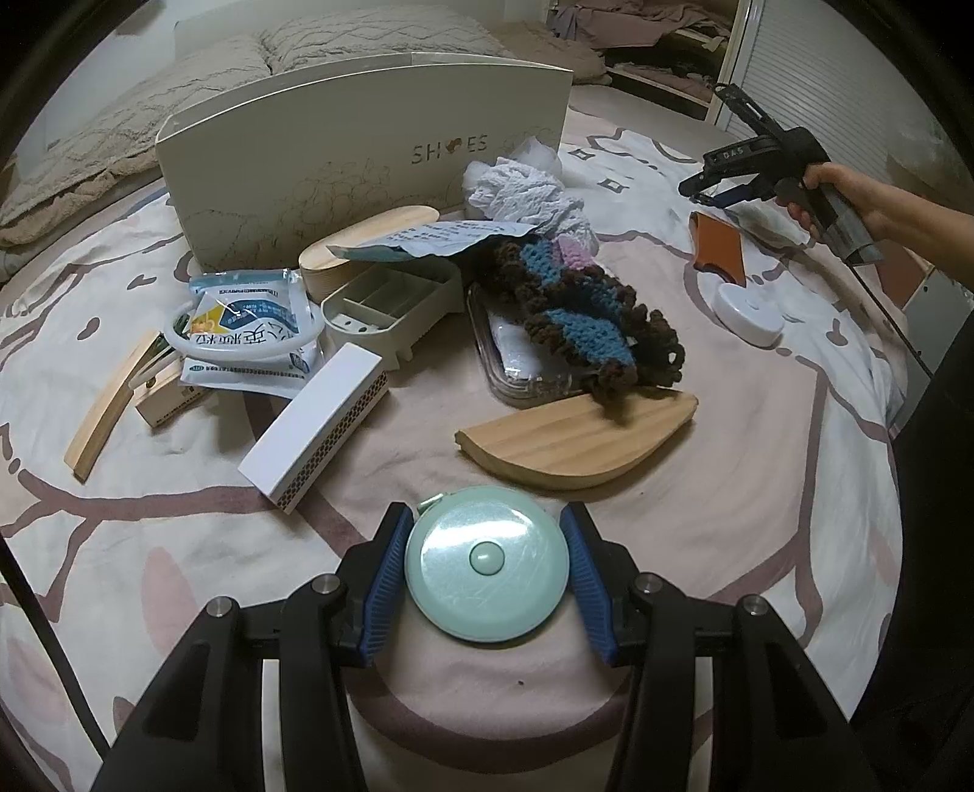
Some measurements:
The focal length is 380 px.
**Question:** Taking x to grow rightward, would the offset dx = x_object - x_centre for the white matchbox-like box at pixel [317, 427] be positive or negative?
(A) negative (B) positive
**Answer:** A

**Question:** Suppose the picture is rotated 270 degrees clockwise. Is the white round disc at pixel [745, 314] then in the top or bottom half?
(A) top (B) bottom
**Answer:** A

